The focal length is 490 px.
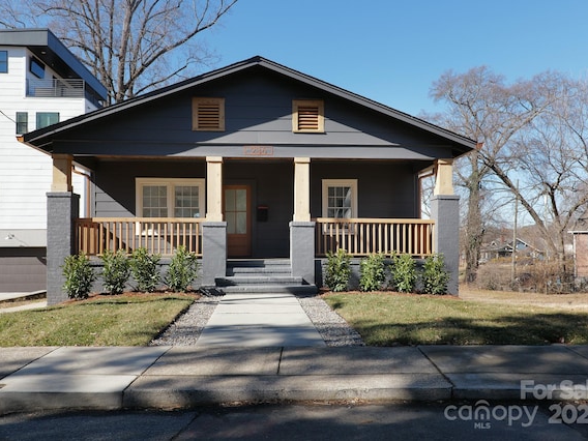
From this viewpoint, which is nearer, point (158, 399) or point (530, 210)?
point (158, 399)

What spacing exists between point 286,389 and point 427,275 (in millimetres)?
8064

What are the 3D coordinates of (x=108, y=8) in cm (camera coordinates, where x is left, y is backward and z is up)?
(1019, -2697, 1161)

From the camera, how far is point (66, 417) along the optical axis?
418 centimetres

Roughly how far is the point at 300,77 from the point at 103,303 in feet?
22.6

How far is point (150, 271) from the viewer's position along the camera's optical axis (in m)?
11.3

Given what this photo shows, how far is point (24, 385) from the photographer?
4656mm

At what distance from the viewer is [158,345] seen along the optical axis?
6.40 m

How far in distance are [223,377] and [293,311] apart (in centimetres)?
423

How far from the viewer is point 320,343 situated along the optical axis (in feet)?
21.3

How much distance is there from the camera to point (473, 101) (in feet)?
108

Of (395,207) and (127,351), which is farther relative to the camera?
(395,207)

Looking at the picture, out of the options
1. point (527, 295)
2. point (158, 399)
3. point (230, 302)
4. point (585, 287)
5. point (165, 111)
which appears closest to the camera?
point (158, 399)

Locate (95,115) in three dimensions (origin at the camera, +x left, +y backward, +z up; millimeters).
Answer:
(4684, -11622, 2484)

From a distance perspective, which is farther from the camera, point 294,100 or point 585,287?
point 585,287

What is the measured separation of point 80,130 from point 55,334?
6587 millimetres

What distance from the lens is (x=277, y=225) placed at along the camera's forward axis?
1467 cm

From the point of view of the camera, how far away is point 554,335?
6703 mm

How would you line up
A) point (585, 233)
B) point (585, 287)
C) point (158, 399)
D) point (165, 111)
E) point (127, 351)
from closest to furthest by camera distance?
point (158, 399)
point (127, 351)
point (165, 111)
point (585, 287)
point (585, 233)

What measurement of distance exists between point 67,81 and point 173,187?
1460cm

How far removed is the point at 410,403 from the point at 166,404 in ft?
7.28

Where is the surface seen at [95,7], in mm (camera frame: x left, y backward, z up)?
(10887, -27016, 11688)

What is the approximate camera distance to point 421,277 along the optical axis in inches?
473
